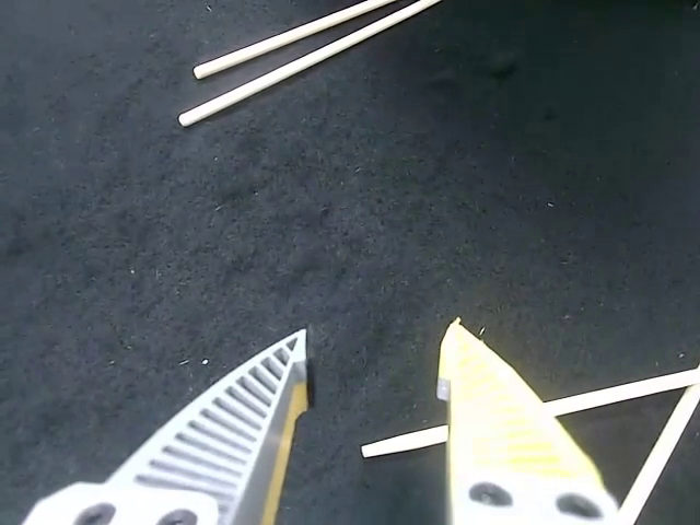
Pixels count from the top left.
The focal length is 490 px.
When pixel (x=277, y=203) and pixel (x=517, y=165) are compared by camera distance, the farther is pixel (x=517, y=165).
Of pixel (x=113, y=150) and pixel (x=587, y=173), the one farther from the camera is pixel (x=587, y=173).
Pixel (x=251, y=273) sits 20.8 centimetres from the camera.
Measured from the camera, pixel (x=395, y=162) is 24.7 centimetres away.
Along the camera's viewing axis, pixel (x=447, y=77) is 28.4 centimetres out.
